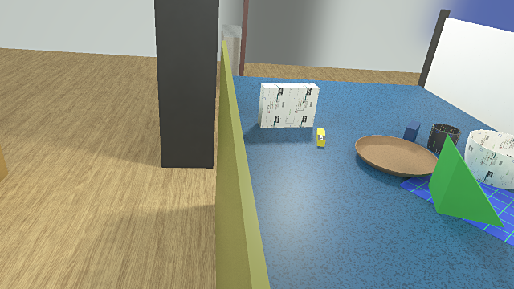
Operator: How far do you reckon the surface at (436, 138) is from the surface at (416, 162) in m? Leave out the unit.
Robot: 0.138
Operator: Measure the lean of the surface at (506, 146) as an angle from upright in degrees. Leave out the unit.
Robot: 8
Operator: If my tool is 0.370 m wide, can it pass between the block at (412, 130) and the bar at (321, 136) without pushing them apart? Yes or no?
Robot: no
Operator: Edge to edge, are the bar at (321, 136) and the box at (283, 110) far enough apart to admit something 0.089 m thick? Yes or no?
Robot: no
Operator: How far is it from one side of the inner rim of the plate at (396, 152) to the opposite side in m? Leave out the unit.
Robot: 0.232
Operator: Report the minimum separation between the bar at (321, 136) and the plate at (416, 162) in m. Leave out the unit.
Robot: 0.088
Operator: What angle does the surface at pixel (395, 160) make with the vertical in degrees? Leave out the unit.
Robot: 90
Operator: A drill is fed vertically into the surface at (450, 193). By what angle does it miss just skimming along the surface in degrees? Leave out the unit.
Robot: 0
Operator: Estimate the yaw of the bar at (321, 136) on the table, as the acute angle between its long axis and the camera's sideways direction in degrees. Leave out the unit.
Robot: 82
